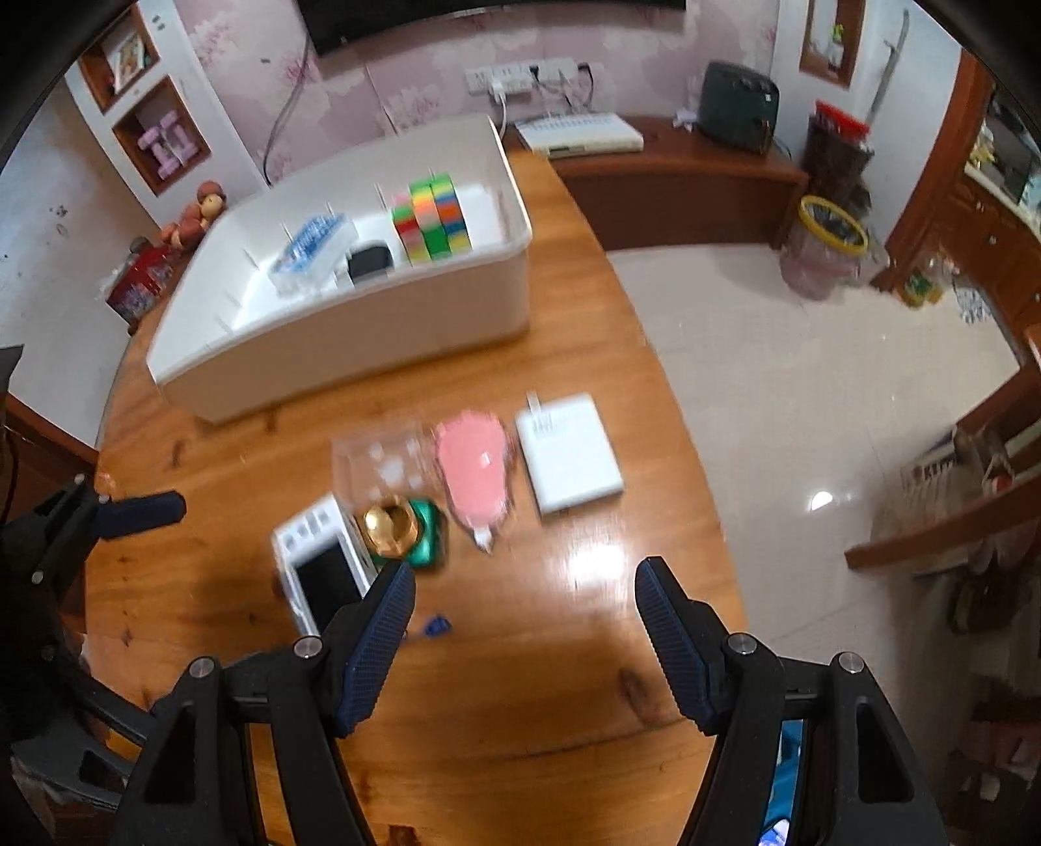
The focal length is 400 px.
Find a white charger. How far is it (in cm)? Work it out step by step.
Position in the image: (570, 452)
Opposite edges: (525, 461), (607, 435)
Span in pixels = √((607 - 525)² + (461 - 435)²) = 86 px
True span ≈ 4.4 cm
Depth = focal length × true span / span in pixels = 400 × 4.4 / 86 = 20.5 cm
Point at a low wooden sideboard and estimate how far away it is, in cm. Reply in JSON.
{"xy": [663, 176], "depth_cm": 84.4}
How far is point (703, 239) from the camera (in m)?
1.097
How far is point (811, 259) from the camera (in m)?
0.880
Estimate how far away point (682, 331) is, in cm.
101.0
